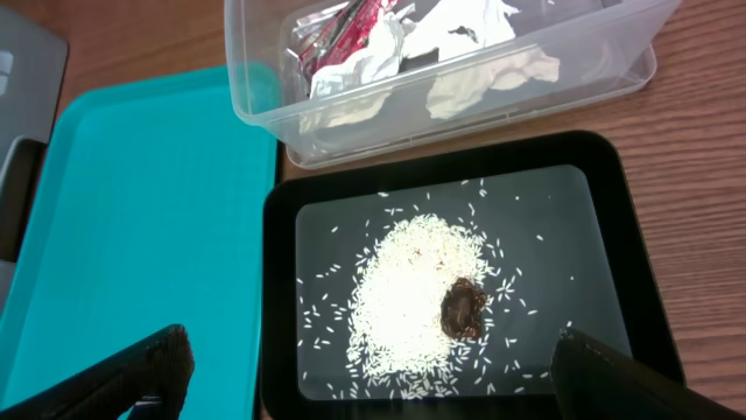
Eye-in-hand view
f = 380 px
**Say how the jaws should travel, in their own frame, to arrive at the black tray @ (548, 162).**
right: 14.2 centimetres, down: 2.1 centimetres, forward: 21.9 centimetres

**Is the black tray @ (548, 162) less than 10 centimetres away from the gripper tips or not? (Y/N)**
N

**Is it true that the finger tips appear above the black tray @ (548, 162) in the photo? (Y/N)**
N

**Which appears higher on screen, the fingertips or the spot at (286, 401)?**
the fingertips

